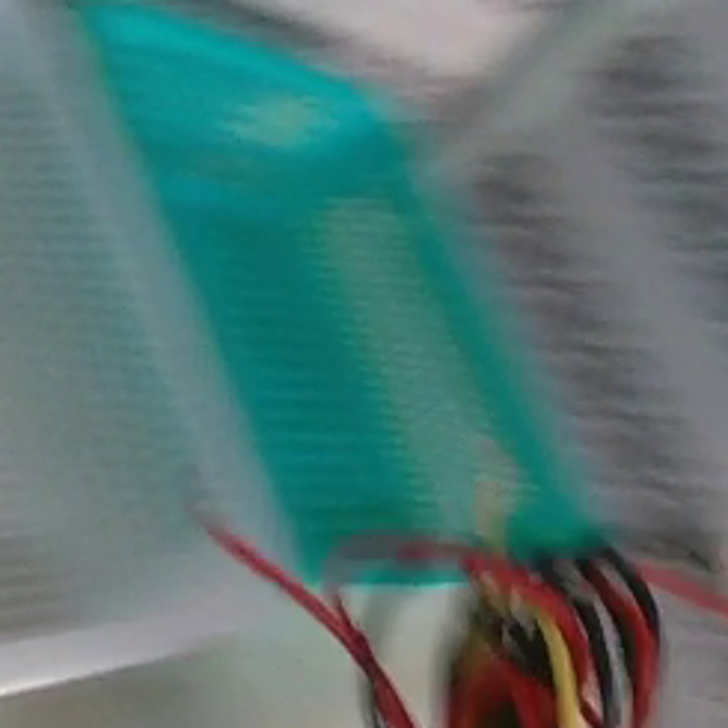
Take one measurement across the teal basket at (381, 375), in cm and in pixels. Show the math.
True size ≈ 16.5 cm
Opposite edges: (212, 320), (452, 224)
Size in pixels = √((452 − 212)² + (320 − 224)²) = 258 px
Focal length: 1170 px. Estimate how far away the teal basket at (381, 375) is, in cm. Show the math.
Depth = focal length × true size / size in pixels = 1170 × 16.5 / 258 = 74.8 cm
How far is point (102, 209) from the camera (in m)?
0.537
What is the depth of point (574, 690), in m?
0.221
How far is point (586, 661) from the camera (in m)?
0.220
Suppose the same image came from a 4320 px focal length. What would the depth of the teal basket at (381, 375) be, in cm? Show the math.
Depth = focal length × true size / size in pixels = 4320 × 16.5 / 258 = 276.3 cm
